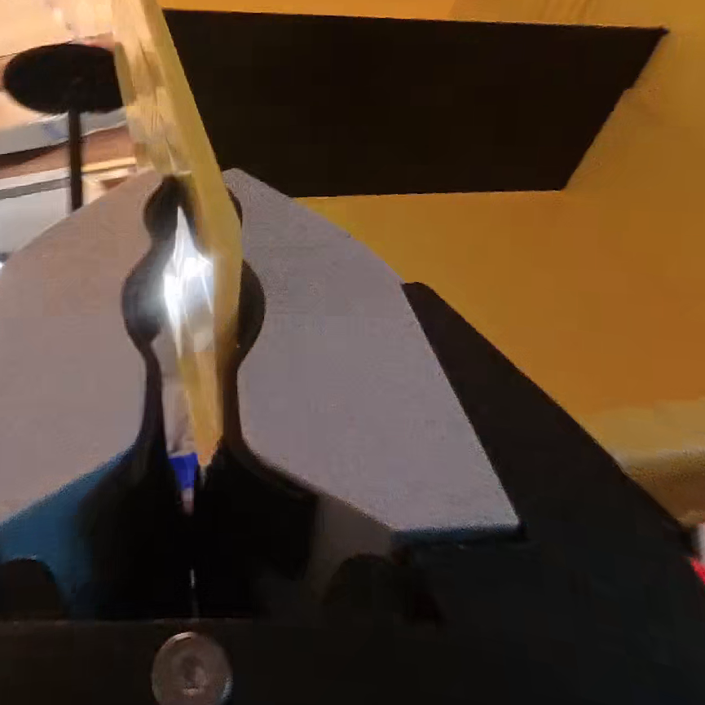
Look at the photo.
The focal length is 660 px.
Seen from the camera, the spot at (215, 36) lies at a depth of 188 mm.
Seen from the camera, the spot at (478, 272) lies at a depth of 251 mm.
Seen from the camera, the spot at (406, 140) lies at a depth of 248 mm.
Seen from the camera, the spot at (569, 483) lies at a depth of 78 mm.
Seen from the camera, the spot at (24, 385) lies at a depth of 74 mm.
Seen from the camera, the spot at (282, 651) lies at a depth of 56 mm.
